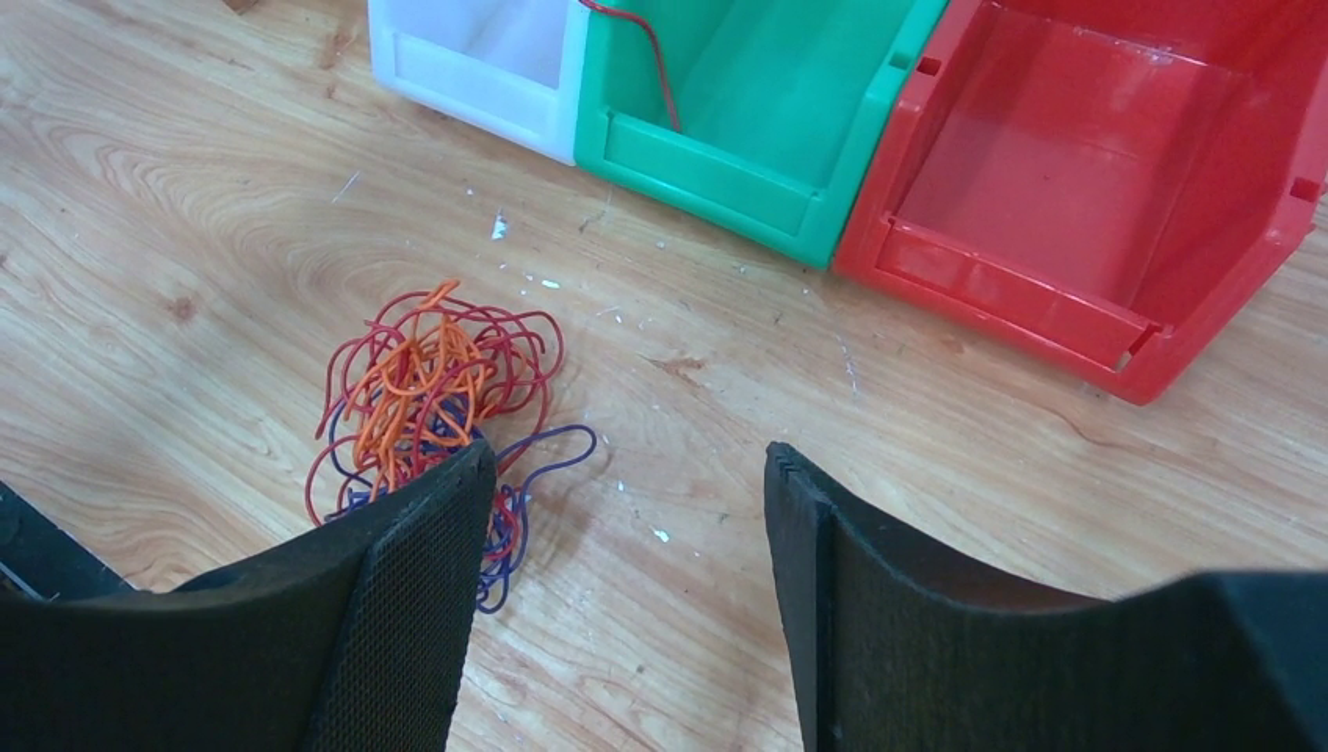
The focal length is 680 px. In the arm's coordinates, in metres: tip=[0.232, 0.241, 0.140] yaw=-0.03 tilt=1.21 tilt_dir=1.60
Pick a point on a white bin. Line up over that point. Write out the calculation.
White bin: pixel (481, 82)
Going straight down, the gripper lands at: (695, 529)
Gap right in the picture ≈ -0.089 m
Gap up in the picture ≈ 0.193 m
Picture right, in the arm's axes = (cos(yaw), sin(yaw)) = (cos(-0.03), sin(-0.03)) = (1.000, -0.030)
Picture up, in the arm's axes = (-sin(yaw), cos(yaw)) = (0.030, 1.000)
Move = gap right × picture right + gap up × picture up = -0.089 × (1.000, -0.030) + 0.193 × (0.030, 1.000) = (-0.083, 0.196) m
Goal = tip + move = (0.232, 0.241) + (-0.083, 0.196) = (0.149, 0.437) m
Distance to move = √((-0.083)² + 0.196²) = 0.213 m
Lined up already (within 0.02 m)? 0.213 ≥ 0.02, so no
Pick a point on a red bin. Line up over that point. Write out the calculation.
Red bin: pixel (1090, 195)
Going straight down, the gripper lands at: (695, 529)
Gap right in the picture ≈ 0.171 m
Gap up in the picture ≈ 0.134 m
Picture right, in the arm's axes = (cos(yaw), sin(yaw)) = (cos(-0.03), sin(-0.03)) = (1.000, -0.030)
Picture up, in the arm's axes = (-sin(yaw), cos(yaw)) = (0.030, 1.000)
Move = gap right × picture right + gap up × picture up = 0.171 × (1.000, -0.030) + 0.134 × (0.030, 1.000) = (0.175, 0.129) m
Goal = tip + move = (0.232, 0.241) + (0.175, 0.129) = (0.407, 0.370) m
Distance to move = √(0.175² + 0.129²) = 0.217 m
Lined up already (within 0.02 m)? 0.217 ≥ 0.02, so no
